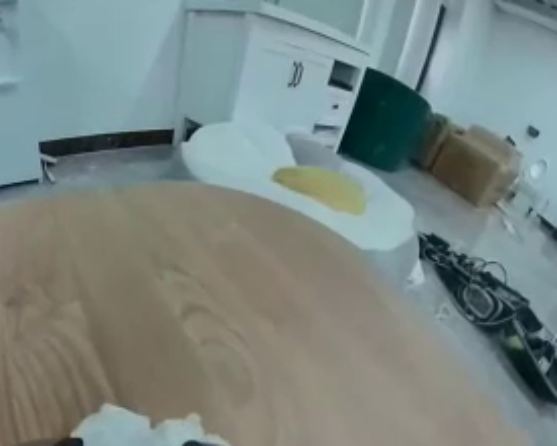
distance camera to pixel (347, 108) = 2.04 metres
distance camera to pixel (191, 29) = 1.46 metres
distance camera to pixel (367, 374) = 0.20 metres
